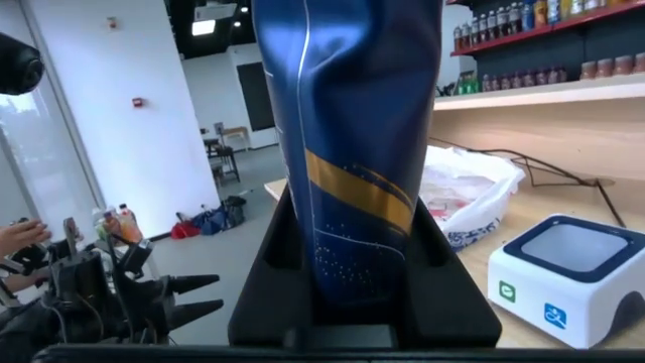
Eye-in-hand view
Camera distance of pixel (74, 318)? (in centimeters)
46.1 centimeters or so.
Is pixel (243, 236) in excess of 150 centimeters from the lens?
yes
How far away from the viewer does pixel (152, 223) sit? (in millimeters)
Pixel (152, 223) sits about 3473 millimeters away.
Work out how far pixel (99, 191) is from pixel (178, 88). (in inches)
About 50.8 inches, straight-line.
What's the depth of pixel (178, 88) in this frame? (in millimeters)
I'd estimate 3399 millimeters.
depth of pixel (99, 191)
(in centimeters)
The depth is 324.2 centimeters.
